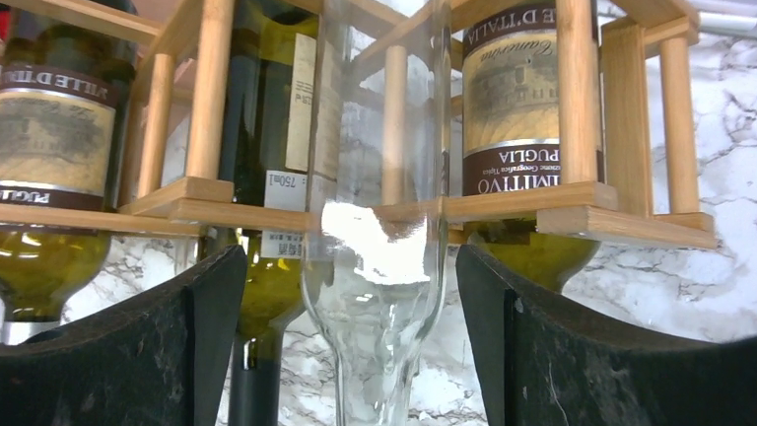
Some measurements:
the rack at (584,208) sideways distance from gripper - right: 8.0 centimetres
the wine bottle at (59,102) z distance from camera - 25.6 centimetres
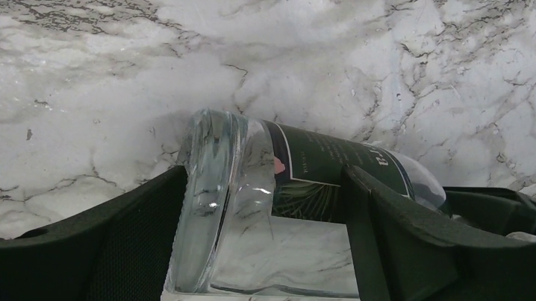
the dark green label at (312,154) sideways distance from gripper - right: 2.2 centimetres
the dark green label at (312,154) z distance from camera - 14.5 centimetres
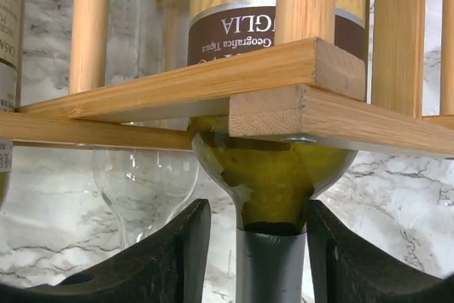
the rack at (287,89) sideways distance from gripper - right: 0.8 centimetres
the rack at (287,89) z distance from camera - 6.8 centimetres
